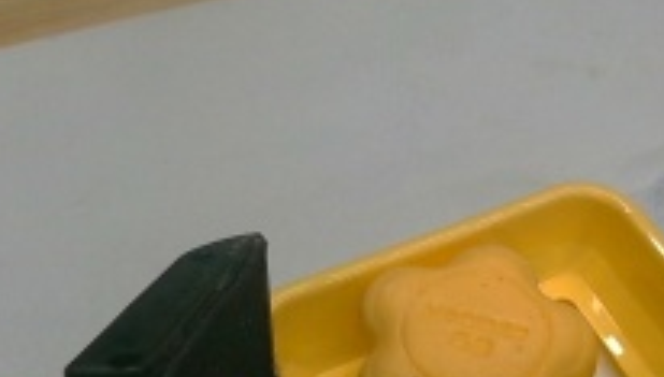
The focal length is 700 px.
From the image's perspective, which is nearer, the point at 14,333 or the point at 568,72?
the point at 14,333

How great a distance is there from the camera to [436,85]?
307mm

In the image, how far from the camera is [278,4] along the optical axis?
1.161 ft

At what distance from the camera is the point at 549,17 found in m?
0.334

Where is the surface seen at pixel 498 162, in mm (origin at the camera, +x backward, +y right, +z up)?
(-273, 66, 10)

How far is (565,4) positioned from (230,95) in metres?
0.168

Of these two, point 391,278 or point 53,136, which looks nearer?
point 391,278

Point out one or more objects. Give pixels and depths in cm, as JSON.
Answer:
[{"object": "orange flower-shaped soap", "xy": [475, 359], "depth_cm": 16.6}]

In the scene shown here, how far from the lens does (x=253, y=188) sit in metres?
0.274

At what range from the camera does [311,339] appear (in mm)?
204

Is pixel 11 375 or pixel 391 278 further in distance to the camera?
pixel 11 375

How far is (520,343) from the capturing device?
0.169 m

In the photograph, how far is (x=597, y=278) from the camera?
0.216 m

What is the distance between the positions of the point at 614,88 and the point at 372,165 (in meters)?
0.114

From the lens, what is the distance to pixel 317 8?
1.147 feet

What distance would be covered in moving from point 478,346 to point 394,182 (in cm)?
11.1

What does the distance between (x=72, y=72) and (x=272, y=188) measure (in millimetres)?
115

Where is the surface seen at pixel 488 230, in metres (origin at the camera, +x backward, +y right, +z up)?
(-0.208, 0.047, -0.013)
